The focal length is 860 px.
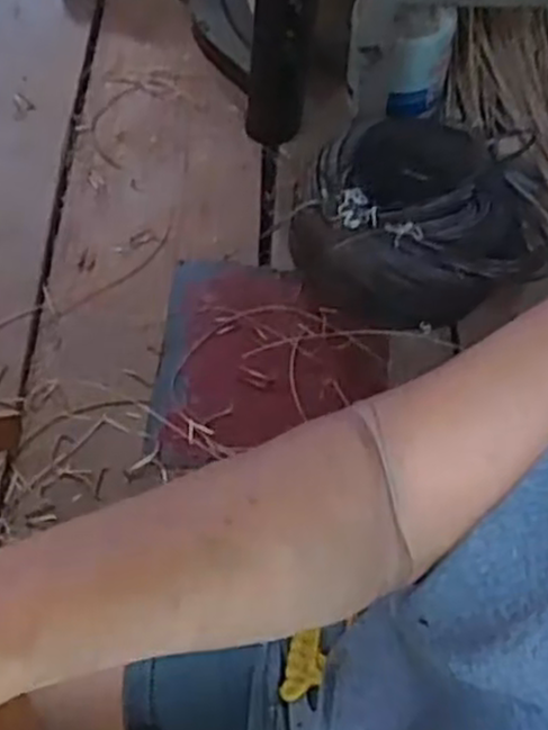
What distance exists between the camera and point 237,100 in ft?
4.412

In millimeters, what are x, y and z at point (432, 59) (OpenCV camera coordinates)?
(232, -450, 1272)

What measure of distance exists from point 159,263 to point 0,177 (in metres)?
0.296

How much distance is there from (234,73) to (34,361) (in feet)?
1.875

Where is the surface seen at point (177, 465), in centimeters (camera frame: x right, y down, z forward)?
(-12.2, 12.6, 107.5)

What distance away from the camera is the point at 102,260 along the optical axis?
1214mm

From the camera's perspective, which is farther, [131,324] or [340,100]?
[340,100]

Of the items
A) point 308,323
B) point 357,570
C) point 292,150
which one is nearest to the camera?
point 357,570

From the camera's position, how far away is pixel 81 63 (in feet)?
4.710

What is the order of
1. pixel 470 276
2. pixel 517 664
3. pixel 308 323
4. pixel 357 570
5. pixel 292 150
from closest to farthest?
pixel 517 664
pixel 357 570
pixel 470 276
pixel 308 323
pixel 292 150

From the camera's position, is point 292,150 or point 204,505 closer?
point 204,505

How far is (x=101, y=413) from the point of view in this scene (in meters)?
1.099

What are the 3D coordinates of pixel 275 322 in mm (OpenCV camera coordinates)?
(1, -59, 1179)

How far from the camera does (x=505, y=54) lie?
1399 mm

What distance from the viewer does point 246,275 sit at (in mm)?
1215

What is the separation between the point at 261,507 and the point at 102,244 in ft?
3.125

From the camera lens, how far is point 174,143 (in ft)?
4.316

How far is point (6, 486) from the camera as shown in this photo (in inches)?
41.10

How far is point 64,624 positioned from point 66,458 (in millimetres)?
834

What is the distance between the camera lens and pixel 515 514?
0.331 m

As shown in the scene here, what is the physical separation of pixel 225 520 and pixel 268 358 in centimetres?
83.0

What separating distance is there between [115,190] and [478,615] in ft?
3.372

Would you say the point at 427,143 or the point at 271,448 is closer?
the point at 271,448
